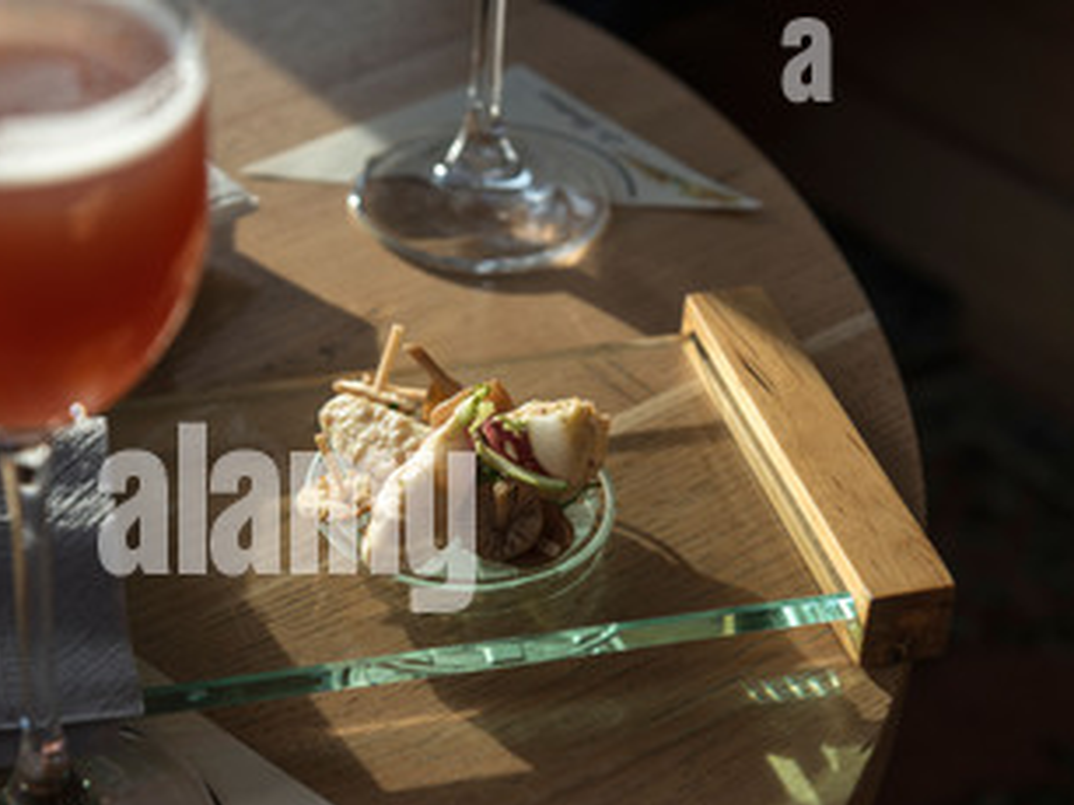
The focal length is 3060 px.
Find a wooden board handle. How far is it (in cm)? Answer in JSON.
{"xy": [820, 477], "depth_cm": 87.0}
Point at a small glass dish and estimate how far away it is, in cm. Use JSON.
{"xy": [495, 572], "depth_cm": 84.3}
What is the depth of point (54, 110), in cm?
67.9
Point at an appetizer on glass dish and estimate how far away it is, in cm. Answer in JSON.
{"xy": [460, 474], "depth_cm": 82.5}
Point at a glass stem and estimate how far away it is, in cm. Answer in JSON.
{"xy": [40, 701], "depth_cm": 77.9}
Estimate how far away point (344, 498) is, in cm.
85.6
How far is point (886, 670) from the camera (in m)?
0.835
